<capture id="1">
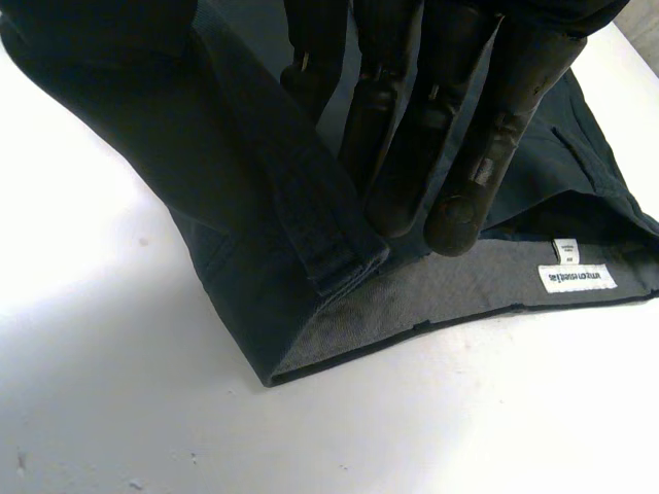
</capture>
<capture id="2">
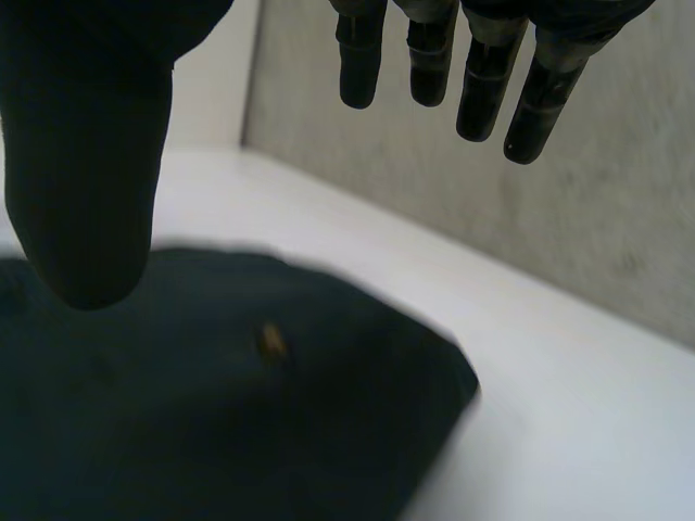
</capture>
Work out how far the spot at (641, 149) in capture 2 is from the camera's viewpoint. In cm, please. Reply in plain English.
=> Estimated at 52.6 cm.
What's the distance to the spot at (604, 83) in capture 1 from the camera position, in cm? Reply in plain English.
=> About 49.9 cm.
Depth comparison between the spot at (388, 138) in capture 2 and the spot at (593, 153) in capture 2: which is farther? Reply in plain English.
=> The spot at (388, 138) in capture 2, it's more distant.
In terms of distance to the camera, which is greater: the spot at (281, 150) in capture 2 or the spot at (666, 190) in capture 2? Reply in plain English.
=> I think the spot at (281, 150) in capture 2.
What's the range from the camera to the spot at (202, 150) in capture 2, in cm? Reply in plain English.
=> About 88.9 cm.
